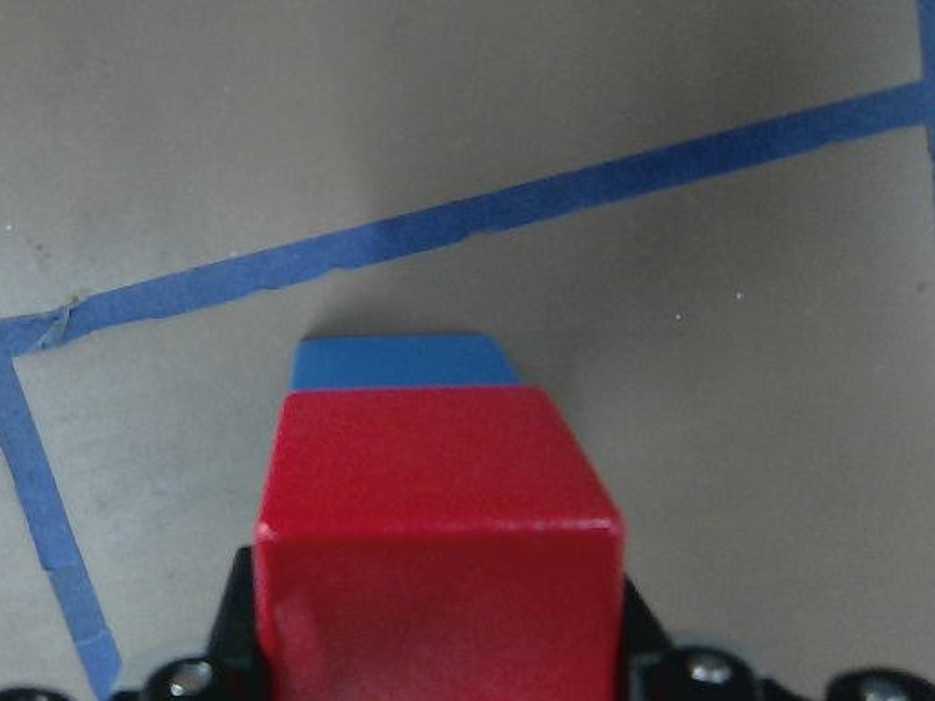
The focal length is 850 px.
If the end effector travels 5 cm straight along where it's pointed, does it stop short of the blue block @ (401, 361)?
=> no
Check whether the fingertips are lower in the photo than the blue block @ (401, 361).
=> yes
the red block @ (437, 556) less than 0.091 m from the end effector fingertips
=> yes
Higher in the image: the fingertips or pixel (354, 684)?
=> the fingertips
